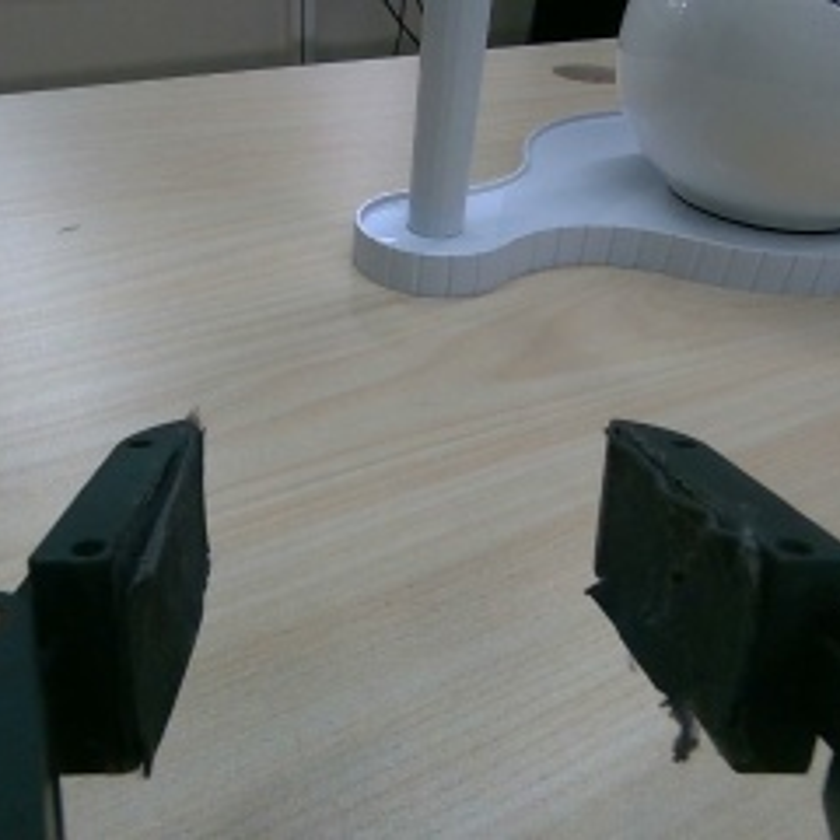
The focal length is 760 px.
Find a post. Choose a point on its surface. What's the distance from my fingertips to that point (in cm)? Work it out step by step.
Where the fingertips would meet: at (407, 470), depth ≈ 11.4 cm
Post: at (446, 113), depth ≈ 24.0 cm
Forward = object depth - fingertip depth = 24.0 - 11.4 = 12.6 cm
Right of the fingertips ≈ 2.3 cm
Down from the fingertips ≈ -10.5 cm
Straight-line distance = √(forward² + right² + down²) = √(12.6² + 2.3² + (-10.5)²) = 16.6 cm
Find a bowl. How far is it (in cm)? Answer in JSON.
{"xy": [827, 106], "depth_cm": 22.6}
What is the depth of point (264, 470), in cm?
18.7
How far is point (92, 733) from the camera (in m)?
0.072
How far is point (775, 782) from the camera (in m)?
0.126
